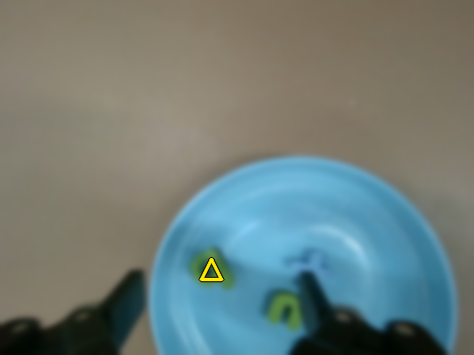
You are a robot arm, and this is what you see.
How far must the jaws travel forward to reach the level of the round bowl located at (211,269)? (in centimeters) around 4.8 cm
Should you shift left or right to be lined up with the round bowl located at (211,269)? left
